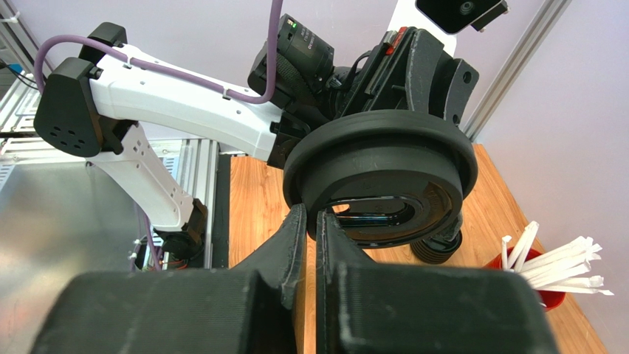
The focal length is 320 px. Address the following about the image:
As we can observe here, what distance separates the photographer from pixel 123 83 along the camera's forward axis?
0.986 feet

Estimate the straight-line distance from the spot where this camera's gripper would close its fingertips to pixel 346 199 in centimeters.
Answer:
2.3

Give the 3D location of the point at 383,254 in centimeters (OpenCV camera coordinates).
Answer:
(15.6, 17.1, 68.0)

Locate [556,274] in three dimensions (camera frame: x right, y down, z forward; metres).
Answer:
(0.394, 0.160, 0.506)

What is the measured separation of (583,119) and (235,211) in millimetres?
736

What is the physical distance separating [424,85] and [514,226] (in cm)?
71.1

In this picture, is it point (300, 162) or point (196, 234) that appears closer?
point (300, 162)

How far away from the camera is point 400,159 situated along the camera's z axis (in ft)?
0.391

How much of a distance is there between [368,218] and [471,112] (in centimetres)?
87.2

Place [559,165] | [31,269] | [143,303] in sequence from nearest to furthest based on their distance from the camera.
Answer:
1. [143,303]
2. [31,269]
3. [559,165]

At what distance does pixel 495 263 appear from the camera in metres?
0.544

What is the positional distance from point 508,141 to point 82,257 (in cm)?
101.0

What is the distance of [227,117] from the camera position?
1.049ft

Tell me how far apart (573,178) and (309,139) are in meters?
0.740

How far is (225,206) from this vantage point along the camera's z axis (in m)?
0.731

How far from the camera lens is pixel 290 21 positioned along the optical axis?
26.2 centimetres

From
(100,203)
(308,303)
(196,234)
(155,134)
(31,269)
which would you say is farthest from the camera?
(155,134)

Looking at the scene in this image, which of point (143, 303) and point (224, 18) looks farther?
point (224, 18)

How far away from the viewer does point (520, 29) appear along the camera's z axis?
27.67 inches

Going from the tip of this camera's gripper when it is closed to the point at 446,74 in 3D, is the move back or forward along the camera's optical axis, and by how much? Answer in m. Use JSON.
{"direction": "forward", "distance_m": 0.063}

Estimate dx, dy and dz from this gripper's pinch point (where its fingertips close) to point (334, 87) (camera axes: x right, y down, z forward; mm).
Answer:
(22, -94, 126)

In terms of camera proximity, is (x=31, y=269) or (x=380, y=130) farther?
(x=31, y=269)

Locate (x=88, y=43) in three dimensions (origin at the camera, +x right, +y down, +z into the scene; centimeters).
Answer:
(-21.9, -12.9, 31.1)

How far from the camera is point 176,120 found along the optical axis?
1.076ft

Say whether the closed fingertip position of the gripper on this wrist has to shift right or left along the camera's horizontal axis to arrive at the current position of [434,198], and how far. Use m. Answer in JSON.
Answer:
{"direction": "right", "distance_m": 0.054}

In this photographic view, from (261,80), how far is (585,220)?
27.40 inches

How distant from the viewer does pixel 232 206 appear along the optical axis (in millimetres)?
729
